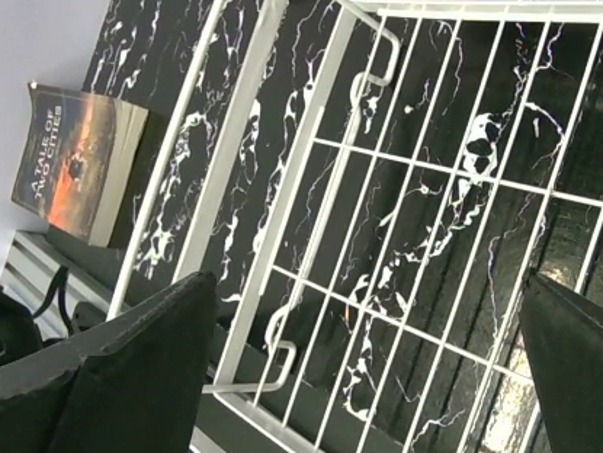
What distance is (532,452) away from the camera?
279 millimetres

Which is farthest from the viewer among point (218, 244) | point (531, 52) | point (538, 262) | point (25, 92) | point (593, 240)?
point (25, 92)

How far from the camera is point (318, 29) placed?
44.1cm

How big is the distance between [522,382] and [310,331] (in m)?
0.152

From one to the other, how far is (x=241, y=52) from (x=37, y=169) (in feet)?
1.067

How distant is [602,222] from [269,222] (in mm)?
190

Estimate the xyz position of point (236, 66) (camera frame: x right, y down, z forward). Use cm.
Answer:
(-5.6, -14.1, 50.5)

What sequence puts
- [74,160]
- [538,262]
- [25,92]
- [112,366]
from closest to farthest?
[112,366], [538,262], [74,160], [25,92]

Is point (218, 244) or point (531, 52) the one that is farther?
point (218, 244)

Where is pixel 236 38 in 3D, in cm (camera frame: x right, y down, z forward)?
(-5.7, -16.7, 51.2)

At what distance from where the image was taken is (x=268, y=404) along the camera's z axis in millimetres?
408

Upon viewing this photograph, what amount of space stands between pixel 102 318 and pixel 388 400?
1.093 feet

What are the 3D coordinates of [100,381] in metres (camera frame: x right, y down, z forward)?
(-0.031, 0.024, 0.093)

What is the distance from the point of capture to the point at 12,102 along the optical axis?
705 mm

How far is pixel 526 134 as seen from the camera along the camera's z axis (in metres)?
0.308

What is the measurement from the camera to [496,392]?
296mm

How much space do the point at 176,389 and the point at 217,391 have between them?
249 millimetres

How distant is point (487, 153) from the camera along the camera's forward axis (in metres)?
0.323

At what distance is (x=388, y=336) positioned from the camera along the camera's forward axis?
350 mm

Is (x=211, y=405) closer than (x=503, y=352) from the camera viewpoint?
No

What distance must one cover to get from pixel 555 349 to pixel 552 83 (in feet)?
0.766

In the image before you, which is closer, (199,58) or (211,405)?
(199,58)

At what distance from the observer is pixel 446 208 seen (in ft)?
1.104
